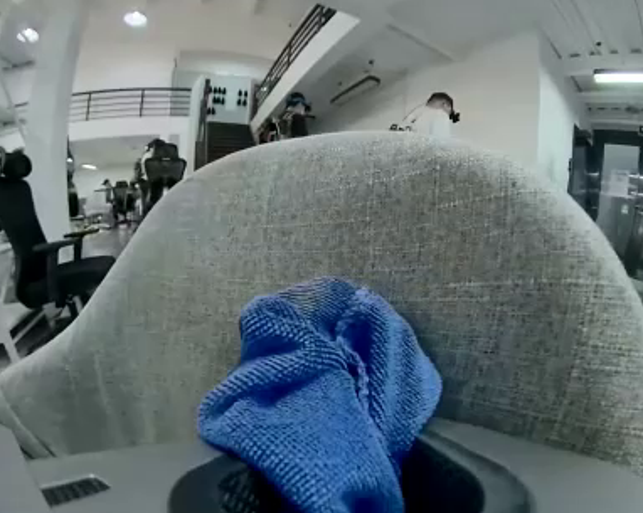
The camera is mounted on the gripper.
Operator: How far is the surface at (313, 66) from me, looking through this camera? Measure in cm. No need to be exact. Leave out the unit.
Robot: 319
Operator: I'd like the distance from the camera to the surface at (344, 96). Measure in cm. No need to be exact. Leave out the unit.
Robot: 387
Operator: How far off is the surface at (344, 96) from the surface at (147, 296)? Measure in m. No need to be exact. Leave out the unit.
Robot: 4.58
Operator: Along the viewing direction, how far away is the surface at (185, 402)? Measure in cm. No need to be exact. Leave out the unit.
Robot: 15
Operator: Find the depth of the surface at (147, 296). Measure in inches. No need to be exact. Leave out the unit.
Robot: 6
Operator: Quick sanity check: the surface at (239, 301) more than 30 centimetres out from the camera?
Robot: nope
